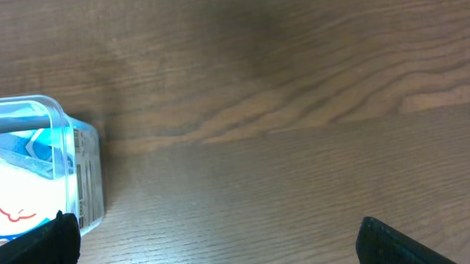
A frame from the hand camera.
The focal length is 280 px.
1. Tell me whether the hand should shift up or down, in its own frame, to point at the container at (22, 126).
Down.
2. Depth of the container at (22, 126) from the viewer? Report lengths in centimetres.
Approximately 27.3cm.
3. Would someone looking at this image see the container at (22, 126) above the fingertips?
Yes.
